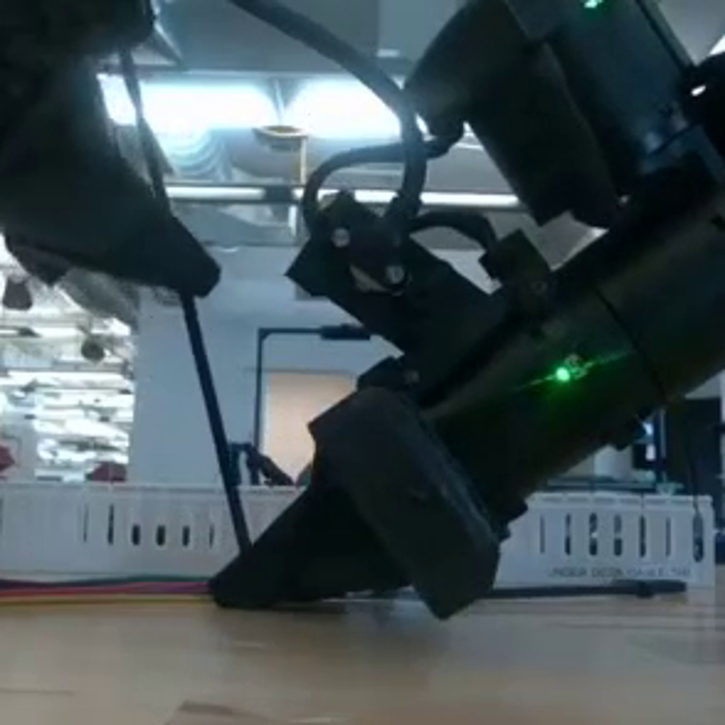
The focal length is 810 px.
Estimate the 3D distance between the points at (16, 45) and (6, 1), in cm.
2.0
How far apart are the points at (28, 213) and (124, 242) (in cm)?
3.1
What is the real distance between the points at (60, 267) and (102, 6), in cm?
11.6
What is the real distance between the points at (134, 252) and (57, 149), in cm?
4.2
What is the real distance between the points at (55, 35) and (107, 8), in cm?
2.2
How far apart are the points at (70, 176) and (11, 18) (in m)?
0.051
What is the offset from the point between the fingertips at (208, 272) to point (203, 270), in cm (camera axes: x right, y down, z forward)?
-0.1, 0.0, -0.4
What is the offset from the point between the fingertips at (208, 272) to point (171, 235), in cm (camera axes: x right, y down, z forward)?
-1.1, -1.1, -0.9
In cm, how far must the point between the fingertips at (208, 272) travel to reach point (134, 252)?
2.6
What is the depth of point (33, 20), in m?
0.280
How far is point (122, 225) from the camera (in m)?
0.272
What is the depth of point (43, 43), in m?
0.293
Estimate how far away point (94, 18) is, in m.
0.298
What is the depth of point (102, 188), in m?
0.272
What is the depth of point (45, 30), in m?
0.288
